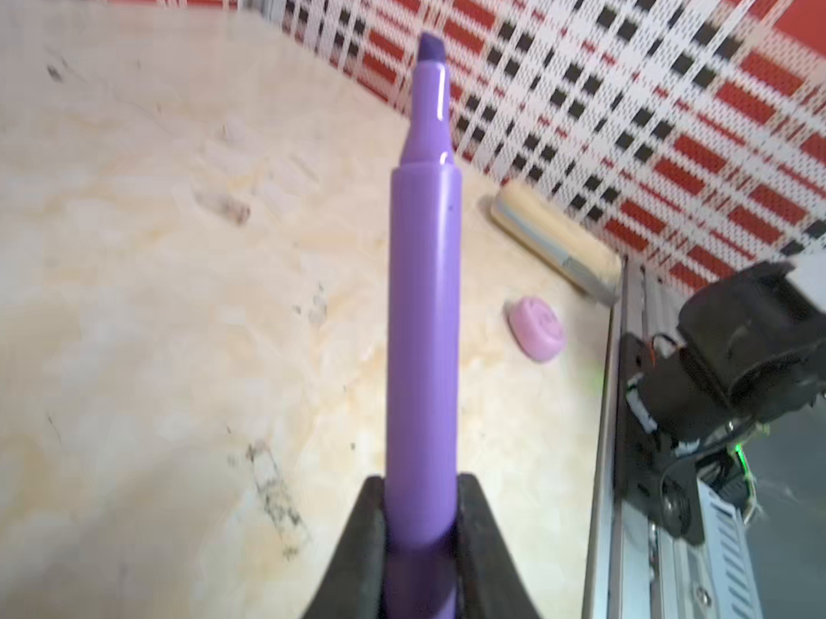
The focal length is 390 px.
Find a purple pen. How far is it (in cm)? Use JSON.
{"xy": [424, 249], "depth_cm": 6.7}
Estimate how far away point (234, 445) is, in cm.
20.1
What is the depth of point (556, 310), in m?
0.419
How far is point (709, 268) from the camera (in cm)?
57.1
